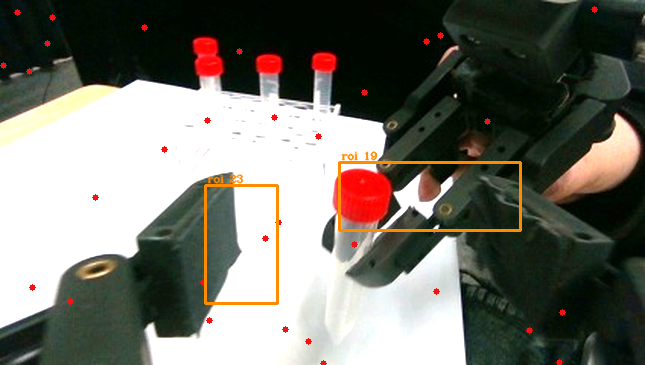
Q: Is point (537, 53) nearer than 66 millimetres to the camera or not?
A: no
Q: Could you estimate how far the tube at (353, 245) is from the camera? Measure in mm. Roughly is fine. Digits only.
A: 131
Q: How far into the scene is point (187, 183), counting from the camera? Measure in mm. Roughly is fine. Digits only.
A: 346
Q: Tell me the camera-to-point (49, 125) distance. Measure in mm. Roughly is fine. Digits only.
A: 447
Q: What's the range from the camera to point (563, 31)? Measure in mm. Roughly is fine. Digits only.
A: 105
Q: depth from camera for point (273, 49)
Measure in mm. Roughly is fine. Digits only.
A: 926
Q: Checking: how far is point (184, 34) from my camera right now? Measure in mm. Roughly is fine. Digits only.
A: 1054
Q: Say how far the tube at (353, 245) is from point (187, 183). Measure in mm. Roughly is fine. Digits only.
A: 264
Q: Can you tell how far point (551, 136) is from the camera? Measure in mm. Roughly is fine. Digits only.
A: 124
